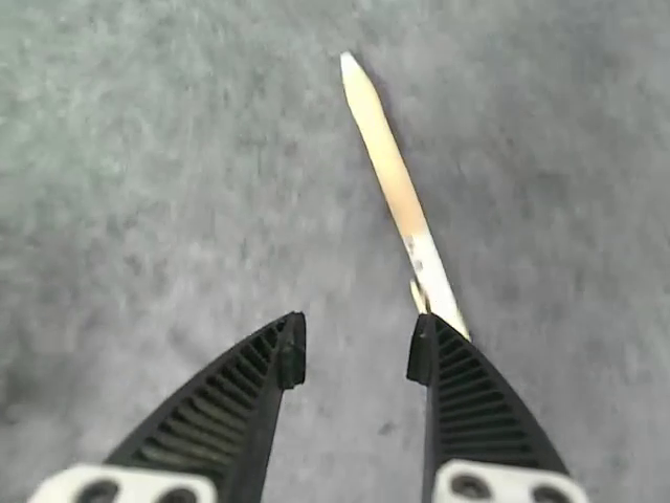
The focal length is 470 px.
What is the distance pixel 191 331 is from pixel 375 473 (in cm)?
9.5

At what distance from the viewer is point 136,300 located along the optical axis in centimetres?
18.7

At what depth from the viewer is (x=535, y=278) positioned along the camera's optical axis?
193 mm

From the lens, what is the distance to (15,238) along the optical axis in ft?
0.600

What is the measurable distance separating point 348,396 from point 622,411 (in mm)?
115

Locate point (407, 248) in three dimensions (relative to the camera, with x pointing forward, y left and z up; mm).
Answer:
(191, -25, 1)

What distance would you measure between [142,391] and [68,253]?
6.2 cm

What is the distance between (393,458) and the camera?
0.644ft

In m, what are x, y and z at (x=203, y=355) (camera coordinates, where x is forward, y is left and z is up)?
(0.189, 0.057, -0.041)

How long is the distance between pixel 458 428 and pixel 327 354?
108mm

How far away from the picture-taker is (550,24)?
187 millimetres

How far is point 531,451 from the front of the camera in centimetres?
8.2

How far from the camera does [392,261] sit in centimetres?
19.1

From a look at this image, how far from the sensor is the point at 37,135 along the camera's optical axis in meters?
0.181

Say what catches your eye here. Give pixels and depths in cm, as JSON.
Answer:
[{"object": "pale pencil", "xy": [394, 177], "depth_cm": 18.6}]
